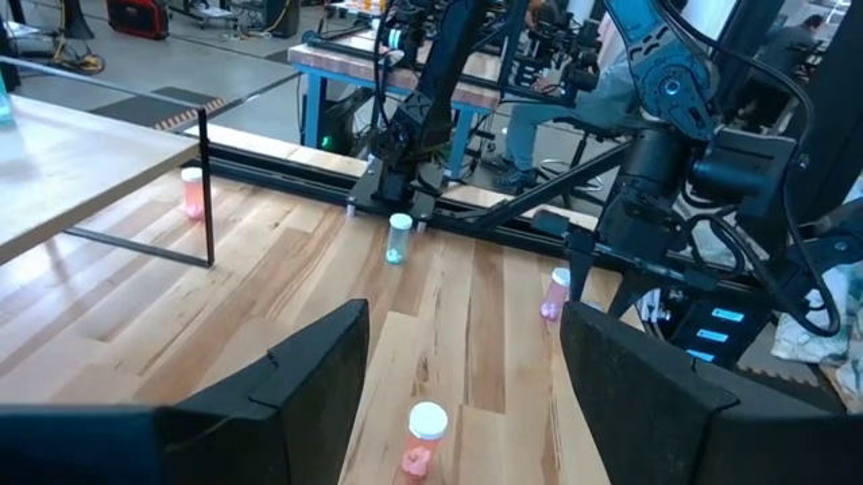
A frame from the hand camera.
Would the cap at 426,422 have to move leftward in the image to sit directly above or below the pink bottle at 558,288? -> No.
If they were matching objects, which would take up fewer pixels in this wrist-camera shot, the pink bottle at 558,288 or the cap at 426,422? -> The pink bottle.
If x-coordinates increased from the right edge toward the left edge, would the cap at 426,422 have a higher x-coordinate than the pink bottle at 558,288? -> Yes.
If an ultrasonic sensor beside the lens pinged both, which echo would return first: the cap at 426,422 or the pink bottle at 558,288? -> The cap.
